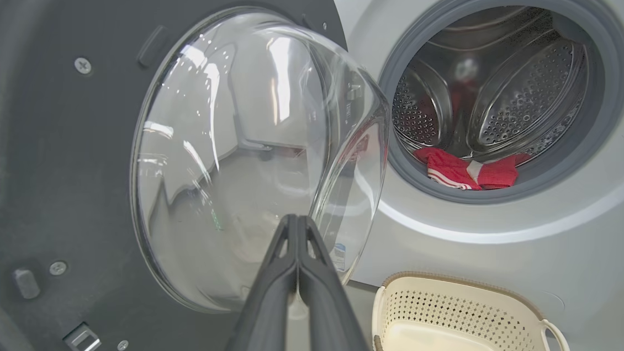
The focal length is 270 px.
- What's the range from the camera to the spot at pixel <411, 171>? Use a full sentence.
- The estimated depth of the spot at pixel <411, 171> from the camera is 486 millimetres.
- Looking at this photo, is the spot at pixel <511, 175> farther from the camera than the spot at pixel <394, 6>? (Y/N)
- Y
- At what distance from the camera does the spot at pixel <421, 80> appear? Use a full sentence.
- The distance between the lens and the spot at pixel <421, 80> is 674 millimetres.
- Compute the norm of the vector from the spot at pixel <394, 6> to the spot at pixel <411, 171>. Use a full sentence.
- A string stretched from the spot at pixel <394, 6> to the spot at pixel <411, 171> would measure 255 millimetres.
- Estimate the distance from the camera to the spot at pixel <498, 280>. Use a full sentence.
- The z-distance from the camera to the spot at pixel <498, 280> is 503 millimetres.
- how far away is the spot at pixel <517, 157> from the camera in this shot
Tell me briefly.
- The spot at pixel <517, 157> sits 455 millimetres from the camera.
- Could you estimate how far the spot at pixel <532, 319> is from the camera? Use a full sentence.
- Judging by eye, the spot at pixel <532, 319> is 451 millimetres from the camera.
